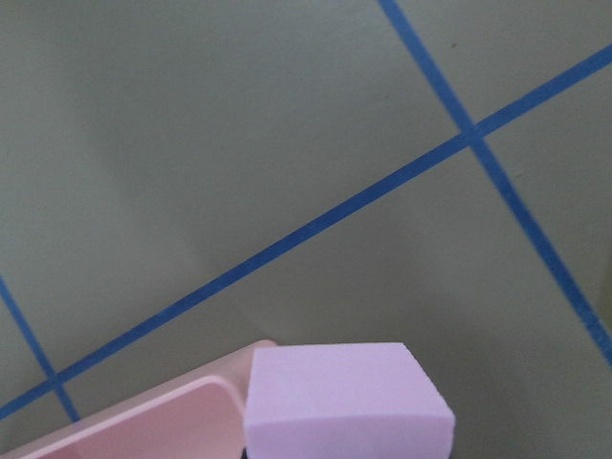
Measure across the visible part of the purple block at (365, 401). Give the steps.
True span ≈ 7.1 cm
Opposite edges: (247, 401), (444, 401)
Span in the image = 444 − 247 = 197 px
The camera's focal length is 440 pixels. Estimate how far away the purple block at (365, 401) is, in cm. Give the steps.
Distance from the camera = focal length × true span / span in the image = 440 × 7.1 / 197 = 15.9 cm
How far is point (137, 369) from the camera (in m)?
0.362
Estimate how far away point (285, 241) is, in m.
0.326
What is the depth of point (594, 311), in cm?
28.2
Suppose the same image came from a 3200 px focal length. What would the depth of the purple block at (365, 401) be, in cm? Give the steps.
Distance from the camera = focal length × true span / span in the image = 3200 × 7.1 / 197 = 115.3 cm
